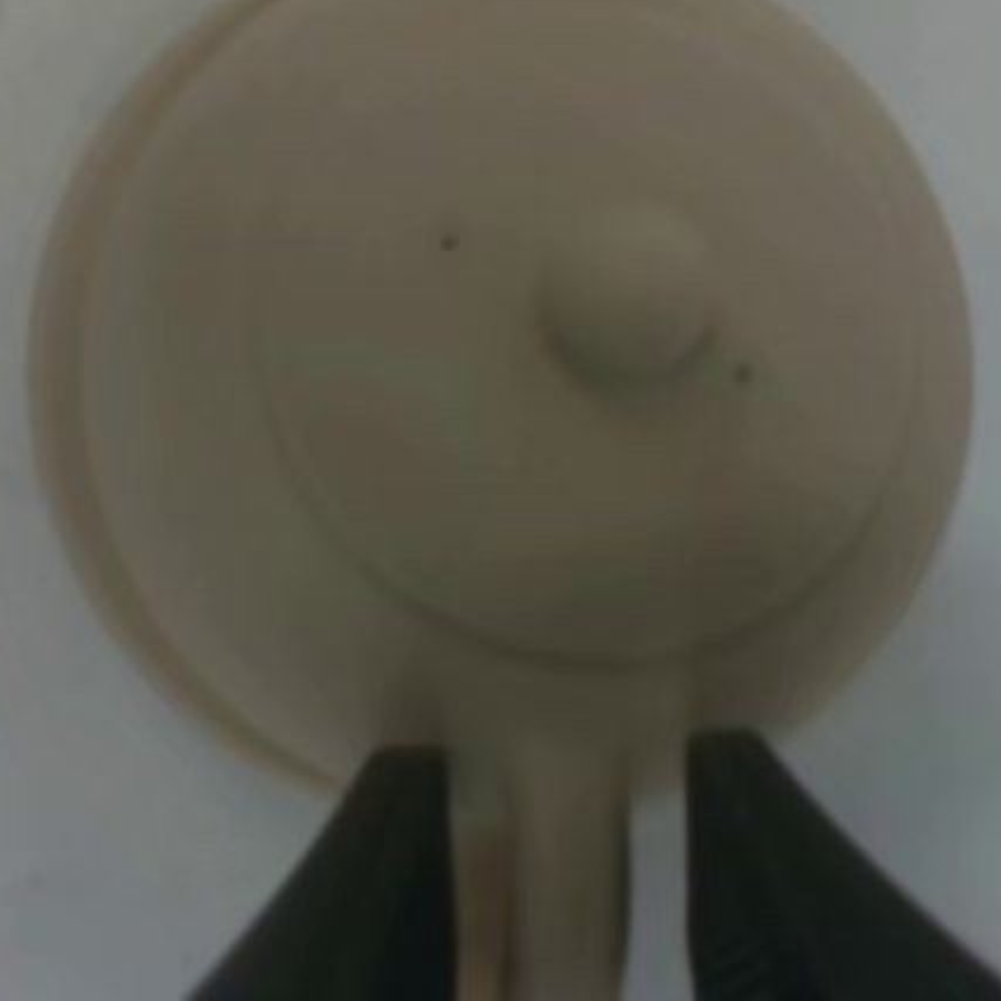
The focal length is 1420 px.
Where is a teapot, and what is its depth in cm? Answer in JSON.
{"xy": [547, 343], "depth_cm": 15.2}
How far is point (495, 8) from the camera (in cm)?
15.7
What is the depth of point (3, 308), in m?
0.176
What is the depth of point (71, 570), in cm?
17.1
